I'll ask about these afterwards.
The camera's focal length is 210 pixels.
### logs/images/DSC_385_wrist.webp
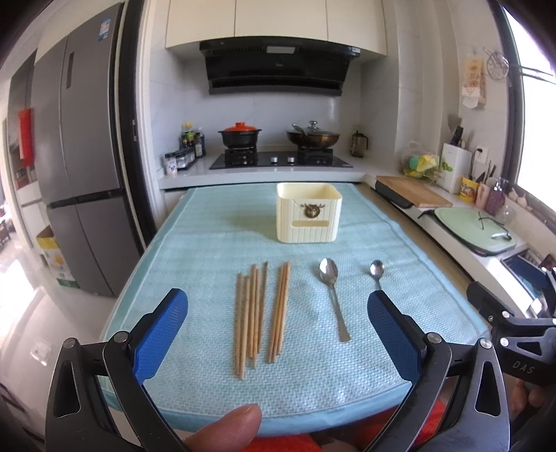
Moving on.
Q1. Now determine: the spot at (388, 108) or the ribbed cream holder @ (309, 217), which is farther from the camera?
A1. The spot at (388, 108)

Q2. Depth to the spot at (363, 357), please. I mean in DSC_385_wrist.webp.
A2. 274 mm

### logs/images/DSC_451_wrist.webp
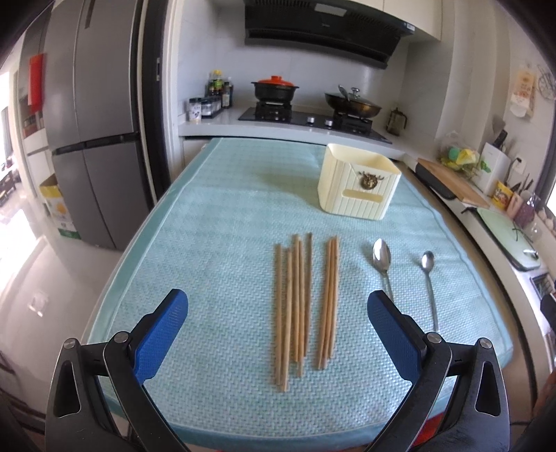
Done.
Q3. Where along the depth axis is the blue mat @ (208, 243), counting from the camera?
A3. 357 mm

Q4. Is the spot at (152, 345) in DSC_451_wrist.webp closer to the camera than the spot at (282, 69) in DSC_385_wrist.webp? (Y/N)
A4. Y

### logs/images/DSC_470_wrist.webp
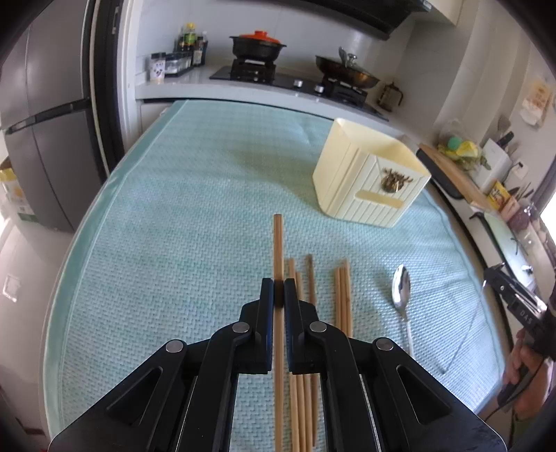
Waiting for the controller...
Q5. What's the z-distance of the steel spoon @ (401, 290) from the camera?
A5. 252 mm

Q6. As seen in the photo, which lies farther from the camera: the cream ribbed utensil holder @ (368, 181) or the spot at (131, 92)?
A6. The spot at (131, 92)

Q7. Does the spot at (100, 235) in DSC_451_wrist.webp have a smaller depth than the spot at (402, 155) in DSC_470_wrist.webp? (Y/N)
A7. N

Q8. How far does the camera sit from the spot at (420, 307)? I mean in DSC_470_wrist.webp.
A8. 256 mm

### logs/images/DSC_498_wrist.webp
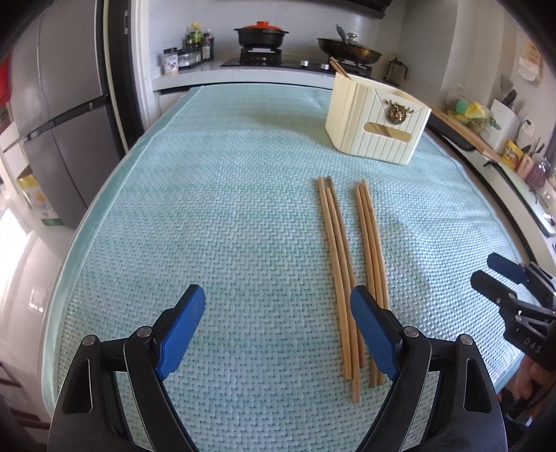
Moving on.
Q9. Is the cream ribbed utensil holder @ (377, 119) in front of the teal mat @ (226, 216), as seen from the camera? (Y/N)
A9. N

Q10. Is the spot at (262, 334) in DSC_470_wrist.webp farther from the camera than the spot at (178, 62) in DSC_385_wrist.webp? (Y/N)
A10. N

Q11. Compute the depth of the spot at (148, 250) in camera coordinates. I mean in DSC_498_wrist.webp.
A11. 184 mm

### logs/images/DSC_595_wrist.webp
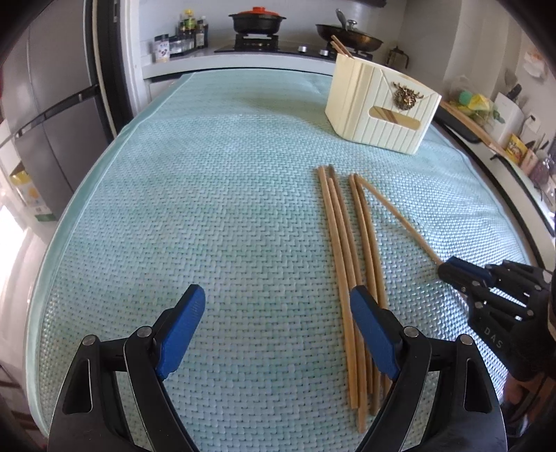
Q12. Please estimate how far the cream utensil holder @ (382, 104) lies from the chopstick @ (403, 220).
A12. 170 mm

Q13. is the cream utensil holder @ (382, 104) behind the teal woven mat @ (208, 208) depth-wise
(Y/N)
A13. Y

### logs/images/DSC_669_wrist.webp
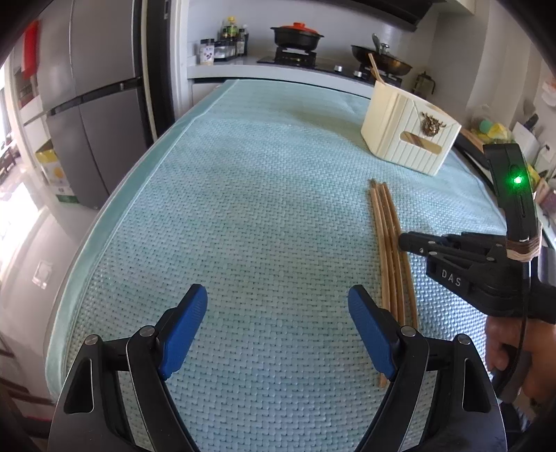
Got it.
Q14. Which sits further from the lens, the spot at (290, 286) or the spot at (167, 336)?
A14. The spot at (290, 286)

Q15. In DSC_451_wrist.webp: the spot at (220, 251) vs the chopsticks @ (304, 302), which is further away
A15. The spot at (220, 251)

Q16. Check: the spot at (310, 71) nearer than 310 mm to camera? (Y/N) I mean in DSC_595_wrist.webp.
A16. N

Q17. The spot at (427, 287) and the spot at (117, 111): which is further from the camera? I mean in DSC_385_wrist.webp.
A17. The spot at (117, 111)

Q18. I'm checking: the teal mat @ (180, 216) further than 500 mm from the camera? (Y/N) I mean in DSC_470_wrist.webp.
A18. N

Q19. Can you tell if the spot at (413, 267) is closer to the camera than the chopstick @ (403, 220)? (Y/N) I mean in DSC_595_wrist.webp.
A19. Y

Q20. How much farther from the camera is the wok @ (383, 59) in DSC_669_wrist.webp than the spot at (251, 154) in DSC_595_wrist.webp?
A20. 378 mm

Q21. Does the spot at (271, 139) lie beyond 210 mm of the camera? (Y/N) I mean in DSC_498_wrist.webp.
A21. Y

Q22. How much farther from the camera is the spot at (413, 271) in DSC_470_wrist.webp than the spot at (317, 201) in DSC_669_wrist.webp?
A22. 64 mm

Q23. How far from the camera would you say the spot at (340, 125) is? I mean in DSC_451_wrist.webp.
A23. 974 mm

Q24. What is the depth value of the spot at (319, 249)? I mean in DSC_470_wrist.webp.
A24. 287 mm

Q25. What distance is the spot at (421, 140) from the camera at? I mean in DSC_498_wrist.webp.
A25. 466 mm

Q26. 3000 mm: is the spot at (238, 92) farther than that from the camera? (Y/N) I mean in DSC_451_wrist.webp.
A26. N

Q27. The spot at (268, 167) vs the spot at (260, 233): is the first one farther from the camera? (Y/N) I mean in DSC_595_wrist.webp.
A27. Y

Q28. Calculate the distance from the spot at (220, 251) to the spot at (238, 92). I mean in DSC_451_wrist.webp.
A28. 1211 mm

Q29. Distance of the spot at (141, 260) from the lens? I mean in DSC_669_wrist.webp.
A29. 161 mm

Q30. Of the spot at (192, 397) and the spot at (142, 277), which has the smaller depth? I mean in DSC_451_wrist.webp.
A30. The spot at (192, 397)

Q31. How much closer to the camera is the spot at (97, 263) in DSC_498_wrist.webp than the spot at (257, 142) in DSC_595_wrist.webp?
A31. 98 mm

